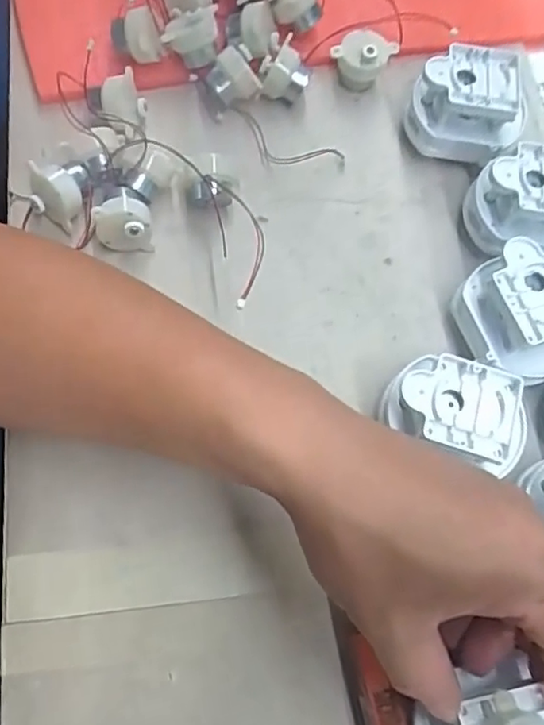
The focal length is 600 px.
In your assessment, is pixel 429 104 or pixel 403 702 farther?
pixel 429 104

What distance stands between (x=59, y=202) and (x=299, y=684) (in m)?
0.28

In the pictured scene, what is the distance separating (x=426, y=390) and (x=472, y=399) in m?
0.02

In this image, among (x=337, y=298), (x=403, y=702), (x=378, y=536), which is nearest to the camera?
(x=378, y=536)

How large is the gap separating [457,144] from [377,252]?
0.271 feet

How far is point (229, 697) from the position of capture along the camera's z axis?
287 mm

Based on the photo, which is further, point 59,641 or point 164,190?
point 164,190

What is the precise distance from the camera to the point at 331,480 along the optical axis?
210 millimetres

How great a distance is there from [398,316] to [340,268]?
1.74 inches

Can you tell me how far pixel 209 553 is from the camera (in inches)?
11.93

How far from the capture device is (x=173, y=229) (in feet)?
1.16

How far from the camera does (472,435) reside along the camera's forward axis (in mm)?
292

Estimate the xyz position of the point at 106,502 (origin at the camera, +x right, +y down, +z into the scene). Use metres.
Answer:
(-0.086, 0.072, 0.305)

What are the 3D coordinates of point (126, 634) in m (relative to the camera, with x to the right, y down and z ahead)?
(-0.071, 0.132, 0.289)

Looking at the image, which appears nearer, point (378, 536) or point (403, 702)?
point (378, 536)

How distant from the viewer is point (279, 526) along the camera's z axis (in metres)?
0.31

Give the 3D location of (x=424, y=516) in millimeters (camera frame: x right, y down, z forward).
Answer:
(51, 52, 206)

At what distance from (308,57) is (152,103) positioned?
0.354 feet

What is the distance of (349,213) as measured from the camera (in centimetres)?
37.2

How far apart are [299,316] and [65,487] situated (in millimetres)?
160

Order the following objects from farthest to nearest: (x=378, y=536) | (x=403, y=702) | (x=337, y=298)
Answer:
(x=337, y=298), (x=403, y=702), (x=378, y=536)

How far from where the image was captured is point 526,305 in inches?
12.30

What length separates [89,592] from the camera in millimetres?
292
